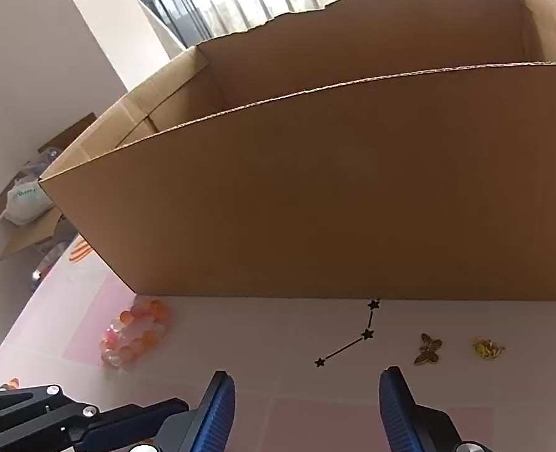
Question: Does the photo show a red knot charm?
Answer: No

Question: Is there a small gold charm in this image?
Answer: Yes

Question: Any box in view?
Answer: Yes

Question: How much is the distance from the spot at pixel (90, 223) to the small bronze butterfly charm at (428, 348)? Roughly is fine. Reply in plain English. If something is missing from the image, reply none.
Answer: The distance from the spot at pixel (90, 223) to the small bronze butterfly charm at (428, 348) is 20cm.

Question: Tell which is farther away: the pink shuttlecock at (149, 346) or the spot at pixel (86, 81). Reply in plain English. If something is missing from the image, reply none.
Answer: none

